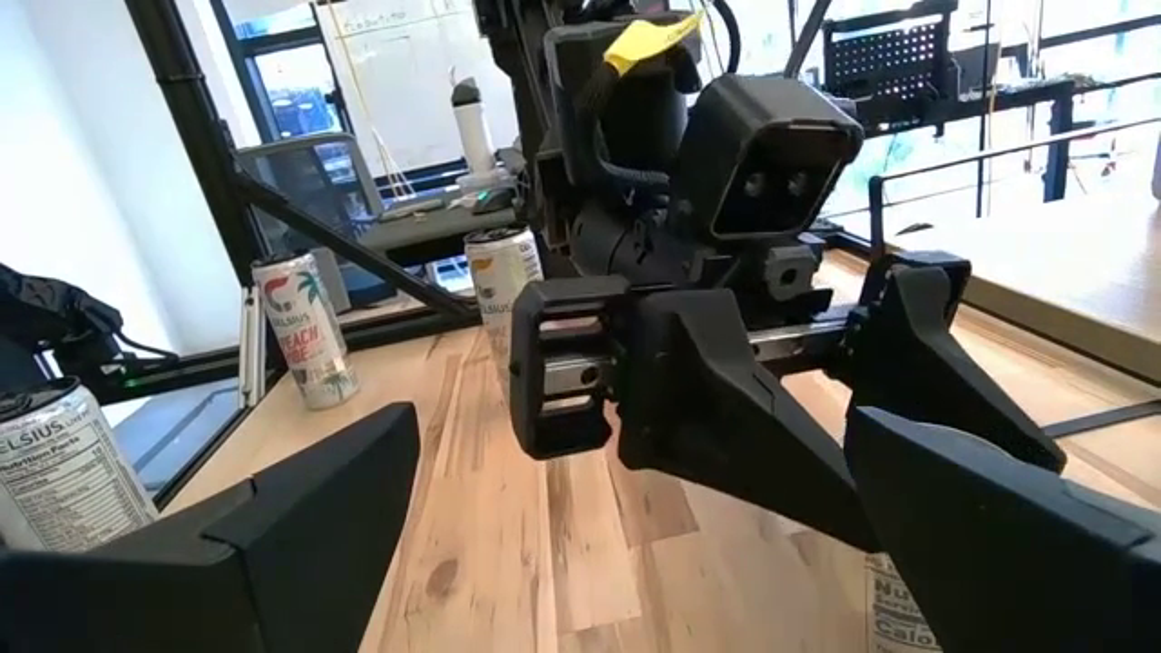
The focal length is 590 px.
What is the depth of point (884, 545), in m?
0.097
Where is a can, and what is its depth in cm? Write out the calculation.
Position in the image: (296, 302)
Endpoints: (280, 257), (333, 405)
Span in pixels = sqrt((333 - 280)^2 + (405 - 257)^2) = 157 px
Real span: about 15.8 cm
Depth = focal length * real span / span in pixels = 590 * 15.8 / 157 = 59.4 cm
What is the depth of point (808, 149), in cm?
19.4
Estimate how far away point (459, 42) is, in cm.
316.9
